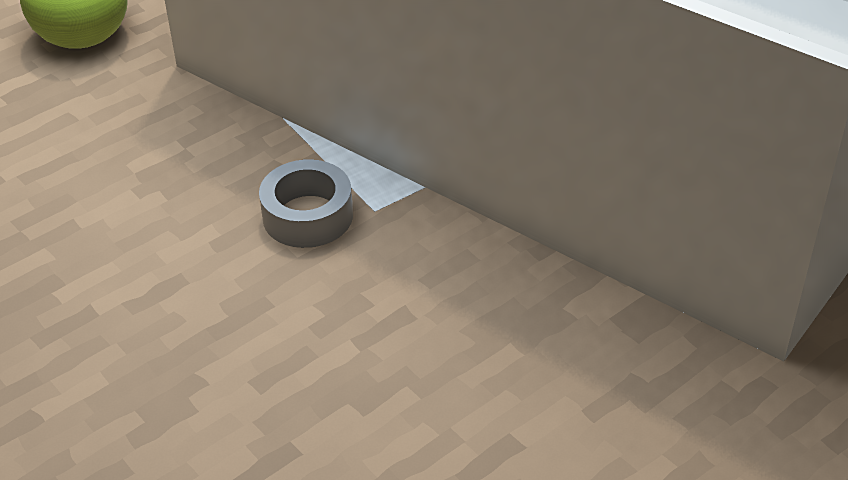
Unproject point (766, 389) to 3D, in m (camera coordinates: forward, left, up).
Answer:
(0.620, -0.159, -0.070)

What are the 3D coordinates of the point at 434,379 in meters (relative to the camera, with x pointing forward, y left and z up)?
(0.628, -0.005, -0.066)

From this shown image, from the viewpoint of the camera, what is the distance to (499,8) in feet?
2.006

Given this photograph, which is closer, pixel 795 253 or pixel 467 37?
pixel 795 253

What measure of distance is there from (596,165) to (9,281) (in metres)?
0.302

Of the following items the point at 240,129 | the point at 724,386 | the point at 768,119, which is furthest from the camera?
the point at 240,129

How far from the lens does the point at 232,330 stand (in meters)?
0.653

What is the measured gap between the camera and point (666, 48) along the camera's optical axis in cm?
56.5

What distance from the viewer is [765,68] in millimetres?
539

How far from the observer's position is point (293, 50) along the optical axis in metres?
0.726

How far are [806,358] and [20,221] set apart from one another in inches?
16.14

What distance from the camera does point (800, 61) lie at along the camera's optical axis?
527 millimetres

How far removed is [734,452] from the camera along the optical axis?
1.951 ft

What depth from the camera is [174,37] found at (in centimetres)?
79.1

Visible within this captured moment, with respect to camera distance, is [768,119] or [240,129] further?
[240,129]

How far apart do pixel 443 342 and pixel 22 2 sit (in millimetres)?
348

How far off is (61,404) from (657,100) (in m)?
0.307

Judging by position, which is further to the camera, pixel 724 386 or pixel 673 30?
pixel 724 386

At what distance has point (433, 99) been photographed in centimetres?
67.8

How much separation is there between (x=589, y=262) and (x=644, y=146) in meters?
0.091

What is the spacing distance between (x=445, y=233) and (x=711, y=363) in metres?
0.155

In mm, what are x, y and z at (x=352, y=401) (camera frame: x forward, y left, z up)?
(620, 33, -75)

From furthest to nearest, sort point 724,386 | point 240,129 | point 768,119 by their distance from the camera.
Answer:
1. point 240,129
2. point 724,386
3. point 768,119
